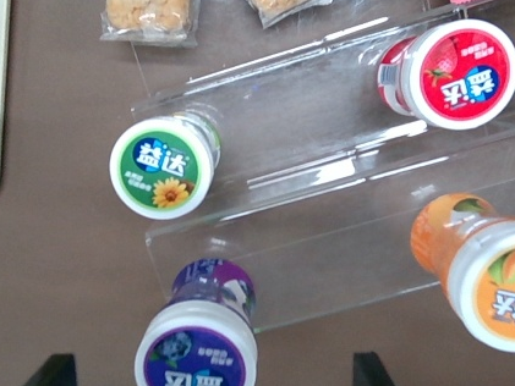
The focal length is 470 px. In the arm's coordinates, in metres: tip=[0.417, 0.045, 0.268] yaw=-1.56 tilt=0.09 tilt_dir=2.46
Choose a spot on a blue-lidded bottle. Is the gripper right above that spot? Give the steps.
Blue-lidded bottle: pixel (197, 357)
Spot straight below the gripper: (257, 194)
Offset right in the picture: about -0.016 m
Offset up in the picture: about -0.027 m
Picture right, in the arm's axes = (cos(yaw), sin(yaw)) = (cos(-1.56), sin(-1.56)) = (0.011, -1.000)
Picture up, in the arm's axes = (-sin(yaw), cos(yaw)) = (1.000, 0.011)
Move = offset right * picture right + offset up * picture up = -0.016 * (0.011, -1.000) + (-0.027) * (1.000, 0.011) = (-0.027, 0.016) m
New position = tip + move = (0.417, 0.045) + (-0.027, 0.016) = (0.390, 0.061) m
Distance to move = sqrt((-0.027)^2 + 0.016^2) = 0.031 m
Lined up (within 0.02 m)? 0.031 >= 0.02, so no
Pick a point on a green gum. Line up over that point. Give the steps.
Green gum: pixel (164, 165)
Spot straight below the gripper: (257, 194)
Offset right in the picture: about -0.040 m
Offset up in the picture: about 0.049 m
Picture right, in the arm's axes = (cos(yaw), sin(yaw)) = (cos(-1.56), sin(-1.56)) = (0.011, -1.000)
Picture up, in the arm's axes = (-sin(yaw), cos(yaw)) = (1.000, 0.011)
Move = offset right * picture right + offset up * picture up = -0.040 * (0.011, -1.000) + 0.049 * (1.000, 0.011) = (0.049, 0.041) m
New position = tip + move = (0.417, 0.045) + (0.049, 0.041) = (0.466, 0.086) m
Distance to move = sqrt(0.049^2 + 0.041^2) = 0.064 m
Lined up before the move (within 0.02 m)? 0.064 >= 0.02, so no
